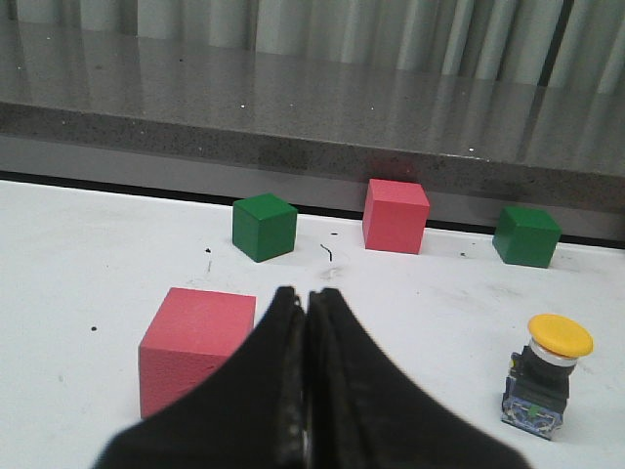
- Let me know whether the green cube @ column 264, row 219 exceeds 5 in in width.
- no
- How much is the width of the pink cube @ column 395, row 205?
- 2.6 in
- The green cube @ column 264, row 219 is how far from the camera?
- 17.9 in
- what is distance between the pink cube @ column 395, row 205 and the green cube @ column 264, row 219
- 5.5 in
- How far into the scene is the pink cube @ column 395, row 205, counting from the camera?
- 19.5 in
